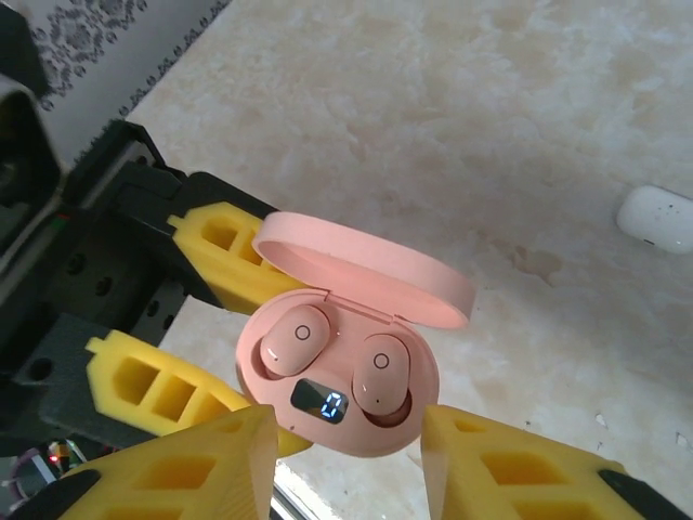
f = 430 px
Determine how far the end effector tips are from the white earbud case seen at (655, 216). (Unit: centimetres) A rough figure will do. 35 cm
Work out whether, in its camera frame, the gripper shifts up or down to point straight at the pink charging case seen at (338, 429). Down
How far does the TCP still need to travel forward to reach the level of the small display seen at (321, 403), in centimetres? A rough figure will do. 2 cm
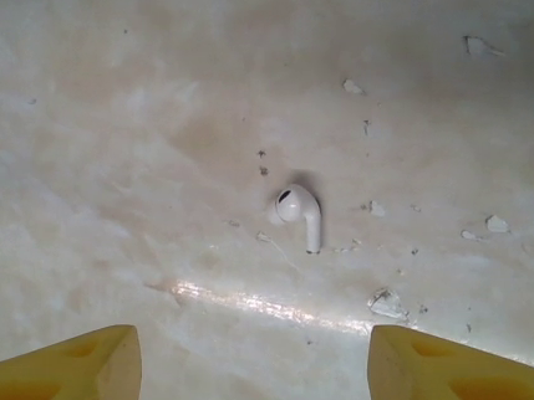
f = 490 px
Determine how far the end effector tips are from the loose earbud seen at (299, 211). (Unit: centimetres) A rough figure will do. 13 cm
